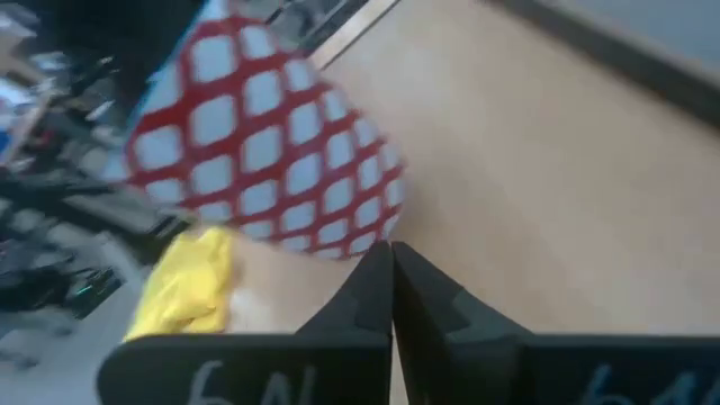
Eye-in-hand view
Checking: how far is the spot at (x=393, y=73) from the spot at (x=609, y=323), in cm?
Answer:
Estimated: 21.0 cm.
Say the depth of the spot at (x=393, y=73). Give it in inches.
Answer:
Maybe 10.6 in.
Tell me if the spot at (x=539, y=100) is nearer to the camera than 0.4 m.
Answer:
Yes.
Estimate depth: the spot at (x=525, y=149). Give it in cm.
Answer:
Estimated at 17.1 cm.
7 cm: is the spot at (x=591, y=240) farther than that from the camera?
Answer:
Yes.
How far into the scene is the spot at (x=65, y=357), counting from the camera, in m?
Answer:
3.114 m, roughly.
